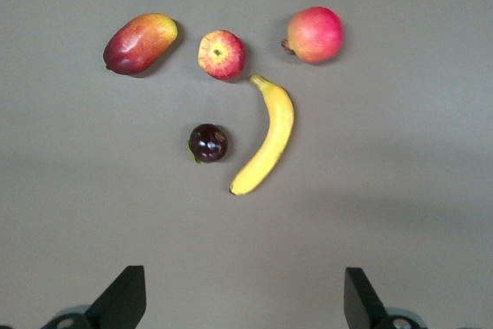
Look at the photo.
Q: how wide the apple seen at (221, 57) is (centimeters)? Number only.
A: 6.5
